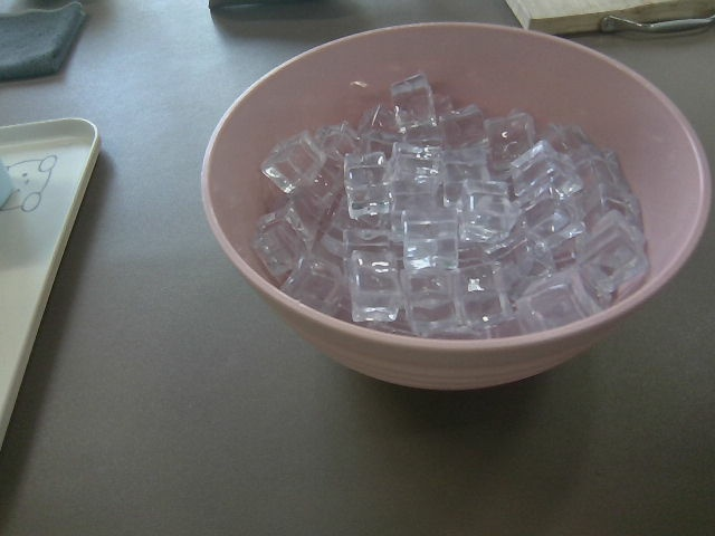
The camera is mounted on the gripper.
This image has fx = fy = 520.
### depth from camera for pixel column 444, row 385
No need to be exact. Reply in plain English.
The camera is separated from pixel column 444, row 385 by 0.19 meters.

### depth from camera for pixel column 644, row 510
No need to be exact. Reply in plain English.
The camera is separated from pixel column 644, row 510 by 0.21 meters.

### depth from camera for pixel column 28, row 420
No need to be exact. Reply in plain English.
The camera is separated from pixel column 28, row 420 by 0.26 meters.

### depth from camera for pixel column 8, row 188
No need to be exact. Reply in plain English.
The camera is separated from pixel column 8, row 188 by 0.36 meters.

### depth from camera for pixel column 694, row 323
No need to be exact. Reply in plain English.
The camera is separated from pixel column 694, row 323 by 0.26 meters.

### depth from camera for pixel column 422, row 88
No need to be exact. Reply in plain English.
The camera is separated from pixel column 422, row 88 by 0.27 meters.

